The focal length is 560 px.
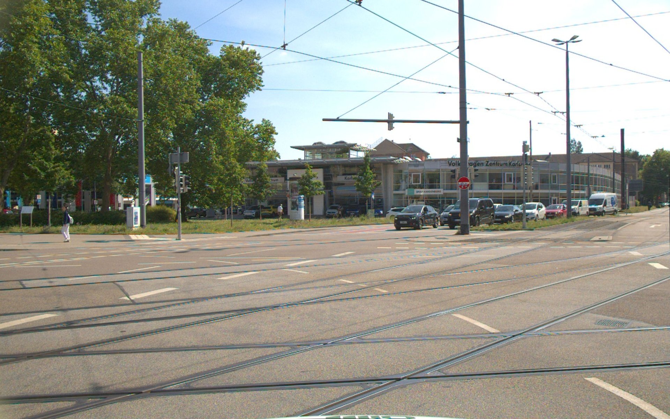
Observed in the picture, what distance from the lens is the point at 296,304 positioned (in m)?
8.93

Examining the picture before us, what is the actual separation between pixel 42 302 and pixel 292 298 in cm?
421

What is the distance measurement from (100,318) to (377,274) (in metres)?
6.35

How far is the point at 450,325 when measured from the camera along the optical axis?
23.7 ft

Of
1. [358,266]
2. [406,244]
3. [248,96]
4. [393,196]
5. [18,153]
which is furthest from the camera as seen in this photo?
[393,196]

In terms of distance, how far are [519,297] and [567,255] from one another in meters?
8.44

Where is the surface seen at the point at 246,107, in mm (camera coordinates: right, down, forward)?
(-10512, -10522, 62840)

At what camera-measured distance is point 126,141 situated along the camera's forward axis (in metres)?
43.8

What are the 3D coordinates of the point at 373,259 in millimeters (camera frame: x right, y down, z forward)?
(981, 1483, 16548)

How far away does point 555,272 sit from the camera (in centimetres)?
1278

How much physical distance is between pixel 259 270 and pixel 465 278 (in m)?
5.11

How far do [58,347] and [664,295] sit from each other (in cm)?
913

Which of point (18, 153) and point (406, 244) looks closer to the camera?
point (406, 244)

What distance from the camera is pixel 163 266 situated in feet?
48.8

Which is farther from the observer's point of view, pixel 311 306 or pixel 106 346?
pixel 311 306

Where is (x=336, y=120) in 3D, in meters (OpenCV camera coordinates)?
(-0.21, -4.56, 31.58)

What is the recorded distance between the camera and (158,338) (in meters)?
6.78

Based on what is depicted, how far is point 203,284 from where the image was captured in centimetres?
1139

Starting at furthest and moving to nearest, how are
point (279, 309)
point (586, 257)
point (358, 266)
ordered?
point (586, 257) → point (358, 266) → point (279, 309)

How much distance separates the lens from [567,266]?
1379 cm

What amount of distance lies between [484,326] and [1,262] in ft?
49.9

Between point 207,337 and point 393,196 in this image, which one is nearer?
point 207,337

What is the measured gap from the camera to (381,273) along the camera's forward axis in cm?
1304
